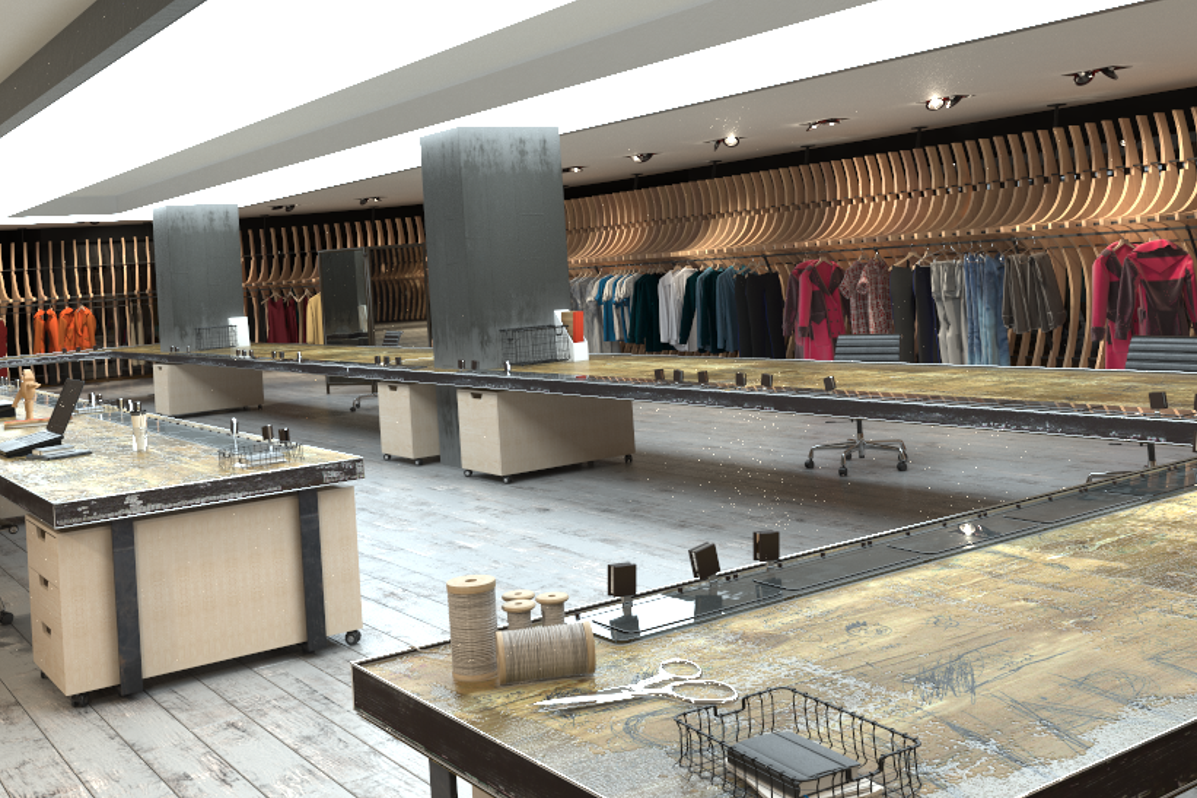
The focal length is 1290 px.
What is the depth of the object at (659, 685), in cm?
214.3
